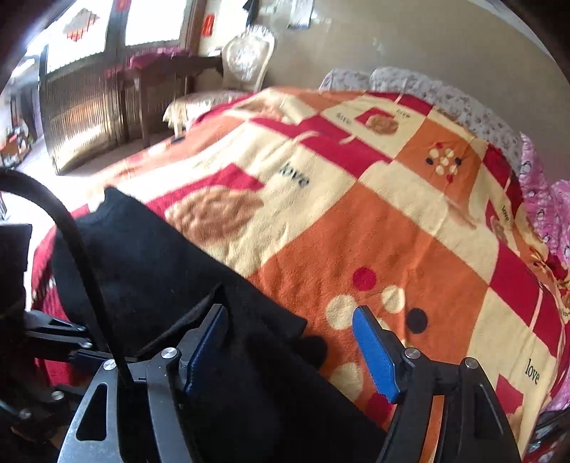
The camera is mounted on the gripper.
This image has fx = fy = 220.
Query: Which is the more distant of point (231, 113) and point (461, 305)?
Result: point (231, 113)
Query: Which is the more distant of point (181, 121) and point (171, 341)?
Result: point (181, 121)
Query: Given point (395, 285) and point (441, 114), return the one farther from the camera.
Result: point (441, 114)
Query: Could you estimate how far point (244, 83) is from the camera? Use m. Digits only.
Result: 1.212
